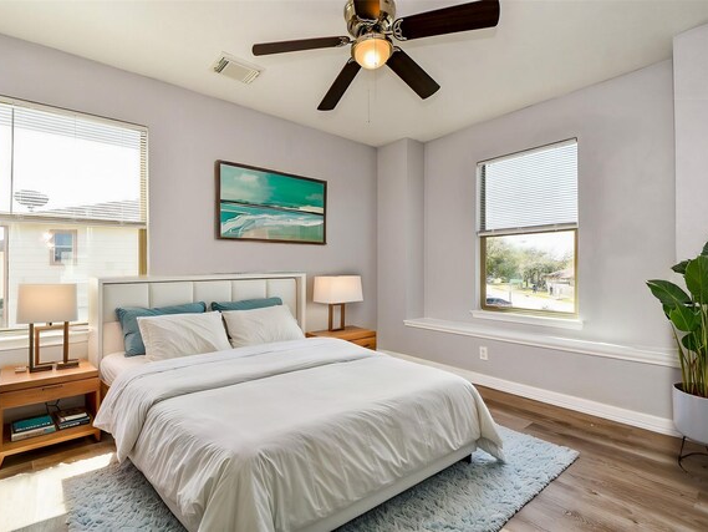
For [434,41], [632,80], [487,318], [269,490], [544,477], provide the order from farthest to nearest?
1. [487,318]
2. [632,80]
3. [434,41]
4. [544,477]
5. [269,490]

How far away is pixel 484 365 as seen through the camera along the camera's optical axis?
3.99m

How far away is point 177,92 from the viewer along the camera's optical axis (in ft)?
11.0

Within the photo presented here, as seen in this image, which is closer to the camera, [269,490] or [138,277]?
[269,490]

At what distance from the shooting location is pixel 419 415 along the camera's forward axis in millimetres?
2010

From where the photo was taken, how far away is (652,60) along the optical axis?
3026 millimetres

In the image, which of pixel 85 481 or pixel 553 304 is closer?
pixel 85 481

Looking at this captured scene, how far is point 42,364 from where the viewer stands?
2649 mm

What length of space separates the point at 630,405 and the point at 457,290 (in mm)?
1935

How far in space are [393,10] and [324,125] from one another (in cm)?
247

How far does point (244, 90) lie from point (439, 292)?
3087 mm

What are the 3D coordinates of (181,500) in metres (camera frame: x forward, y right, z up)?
(1.51, -0.69, -0.94)

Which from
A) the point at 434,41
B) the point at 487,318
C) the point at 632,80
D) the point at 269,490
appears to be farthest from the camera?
the point at 487,318

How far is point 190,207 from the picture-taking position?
3439 millimetres

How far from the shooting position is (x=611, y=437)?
2833 mm

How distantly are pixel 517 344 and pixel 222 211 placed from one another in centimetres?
312

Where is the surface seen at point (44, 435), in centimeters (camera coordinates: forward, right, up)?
(242, -202, -110)

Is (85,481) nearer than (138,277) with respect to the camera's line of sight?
Yes

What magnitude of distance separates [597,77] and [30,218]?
181 inches

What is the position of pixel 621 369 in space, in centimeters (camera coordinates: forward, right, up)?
(308, 212, -82)

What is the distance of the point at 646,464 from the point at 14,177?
15.3 feet

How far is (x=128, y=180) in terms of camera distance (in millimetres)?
3133

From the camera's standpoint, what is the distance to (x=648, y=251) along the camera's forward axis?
3.13 meters
